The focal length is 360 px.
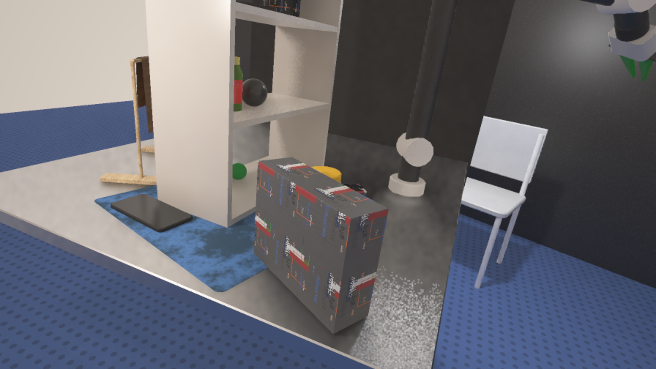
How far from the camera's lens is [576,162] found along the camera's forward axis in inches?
90.19

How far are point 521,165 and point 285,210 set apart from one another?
194.0 centimetres

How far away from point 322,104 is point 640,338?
6.452 feet

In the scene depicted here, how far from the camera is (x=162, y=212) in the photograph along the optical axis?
2.173 ft

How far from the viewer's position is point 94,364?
1.253 meters

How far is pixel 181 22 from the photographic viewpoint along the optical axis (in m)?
0.569

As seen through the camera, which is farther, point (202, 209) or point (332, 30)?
point (332, 30)

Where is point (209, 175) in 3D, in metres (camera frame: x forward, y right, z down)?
(0.637, -0.212, -0.016)

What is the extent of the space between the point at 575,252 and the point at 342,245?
2.615m

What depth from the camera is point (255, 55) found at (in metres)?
1.485

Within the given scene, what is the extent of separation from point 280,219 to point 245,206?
9.43 inches

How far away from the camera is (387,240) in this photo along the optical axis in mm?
681

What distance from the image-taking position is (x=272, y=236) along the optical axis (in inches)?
20.73

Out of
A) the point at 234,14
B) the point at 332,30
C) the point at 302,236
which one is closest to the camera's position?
the point at 302,236

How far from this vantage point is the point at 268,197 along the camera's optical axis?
1.705 ft

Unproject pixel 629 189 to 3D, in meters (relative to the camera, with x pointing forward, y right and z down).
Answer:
(2.142, 1.810, 0.033)
